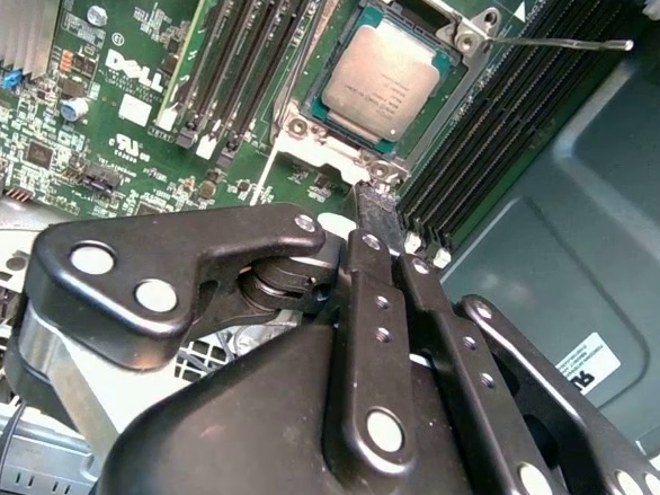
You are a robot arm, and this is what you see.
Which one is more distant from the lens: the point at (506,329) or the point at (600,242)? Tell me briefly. The more distant is the point at (600,242).
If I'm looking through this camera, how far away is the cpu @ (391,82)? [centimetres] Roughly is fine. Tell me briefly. Roughly 20cm.
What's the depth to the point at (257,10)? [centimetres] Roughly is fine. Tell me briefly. Estimated at 18cm.
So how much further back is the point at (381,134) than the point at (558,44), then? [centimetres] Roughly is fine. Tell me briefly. 6cm farther.
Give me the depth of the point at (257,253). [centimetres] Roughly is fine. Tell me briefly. Estimated at 10cm.
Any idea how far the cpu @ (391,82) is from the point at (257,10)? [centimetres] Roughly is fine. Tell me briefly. Somewhere around 6cm.
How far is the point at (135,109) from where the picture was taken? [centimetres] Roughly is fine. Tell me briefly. Estimated at 21cm.
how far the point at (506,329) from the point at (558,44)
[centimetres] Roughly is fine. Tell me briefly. About 11cm.
